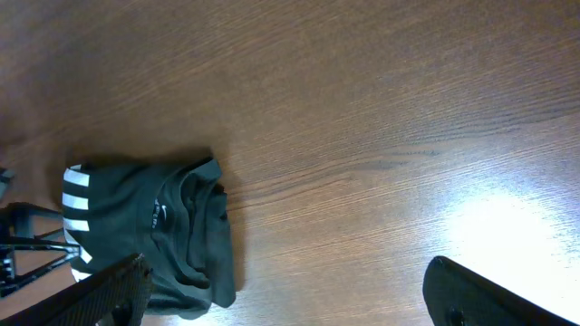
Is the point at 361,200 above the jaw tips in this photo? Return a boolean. True
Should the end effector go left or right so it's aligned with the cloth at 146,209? Left
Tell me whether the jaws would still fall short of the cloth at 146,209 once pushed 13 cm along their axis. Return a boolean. True
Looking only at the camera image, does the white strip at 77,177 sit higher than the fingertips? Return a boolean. True
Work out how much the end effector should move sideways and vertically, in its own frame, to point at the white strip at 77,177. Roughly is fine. Left by 27 cm / down by 10 cm
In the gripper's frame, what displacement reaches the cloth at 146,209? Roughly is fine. Left by 18 cm / down by 13 cm / forward by 23 cm
